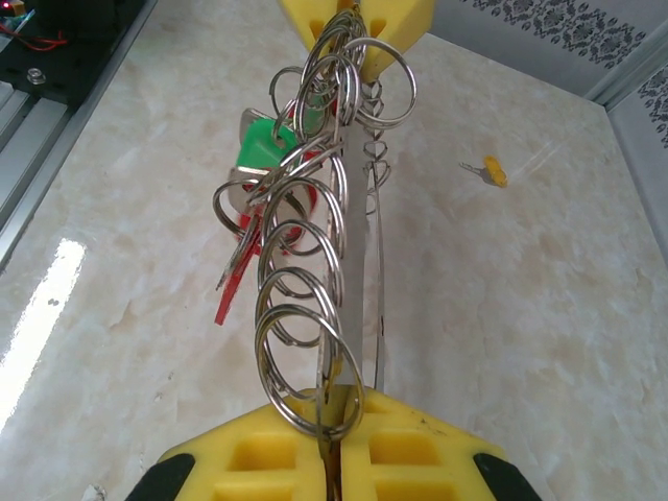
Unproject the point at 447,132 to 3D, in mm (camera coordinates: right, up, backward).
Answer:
(144, 157, -524)

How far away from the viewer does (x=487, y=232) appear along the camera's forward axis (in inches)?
18.11

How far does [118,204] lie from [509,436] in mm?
379

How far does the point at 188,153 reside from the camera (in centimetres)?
37.4

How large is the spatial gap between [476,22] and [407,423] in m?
0.763

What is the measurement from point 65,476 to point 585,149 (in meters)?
0.727

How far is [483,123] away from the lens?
0.562 m

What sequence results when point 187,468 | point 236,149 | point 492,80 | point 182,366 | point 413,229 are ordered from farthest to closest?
1. point 492,80
2. point 413,229
3. point 236,149
4. point 182,366
5. point 187,468

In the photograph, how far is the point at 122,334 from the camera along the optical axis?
0.933 ft

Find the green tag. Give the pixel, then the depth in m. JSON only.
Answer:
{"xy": [259, 148], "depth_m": 0.136}

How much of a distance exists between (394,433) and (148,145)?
365 mm

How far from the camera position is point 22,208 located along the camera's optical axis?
30.2cm

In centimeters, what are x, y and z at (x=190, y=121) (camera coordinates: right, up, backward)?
(-13.8, 12.8, -39.3)

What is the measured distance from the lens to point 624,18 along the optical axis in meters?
0.651

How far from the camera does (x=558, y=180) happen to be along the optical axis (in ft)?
1.833

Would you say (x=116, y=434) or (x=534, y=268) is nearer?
(x=116, y=434)

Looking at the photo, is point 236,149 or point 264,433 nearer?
point 264,433

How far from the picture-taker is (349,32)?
125mm
